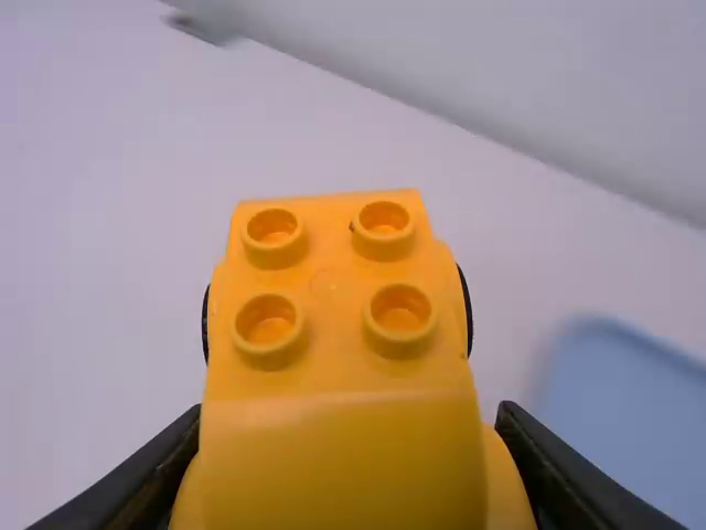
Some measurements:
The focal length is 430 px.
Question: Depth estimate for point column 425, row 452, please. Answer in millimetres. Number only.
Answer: 64

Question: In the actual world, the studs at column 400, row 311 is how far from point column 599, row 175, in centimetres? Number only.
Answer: 35

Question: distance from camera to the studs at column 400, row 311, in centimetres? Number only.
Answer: 7

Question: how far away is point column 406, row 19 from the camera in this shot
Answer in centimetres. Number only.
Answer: 35

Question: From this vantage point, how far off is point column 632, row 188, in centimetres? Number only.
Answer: 35

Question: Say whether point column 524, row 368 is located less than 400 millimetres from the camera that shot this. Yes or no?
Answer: Yes.

